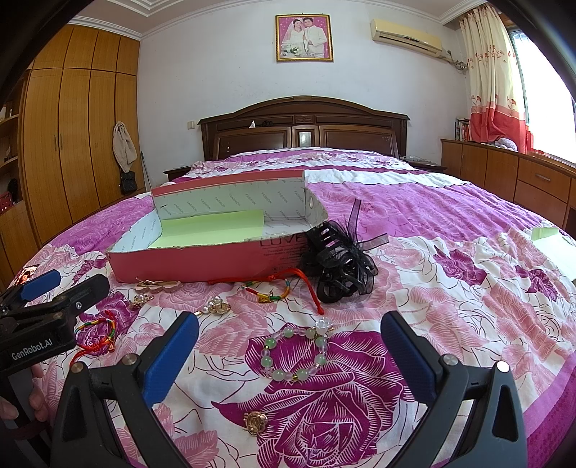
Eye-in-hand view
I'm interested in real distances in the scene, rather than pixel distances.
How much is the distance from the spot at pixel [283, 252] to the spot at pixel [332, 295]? Around 2.5 in.
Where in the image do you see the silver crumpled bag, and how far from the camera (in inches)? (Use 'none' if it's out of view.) none
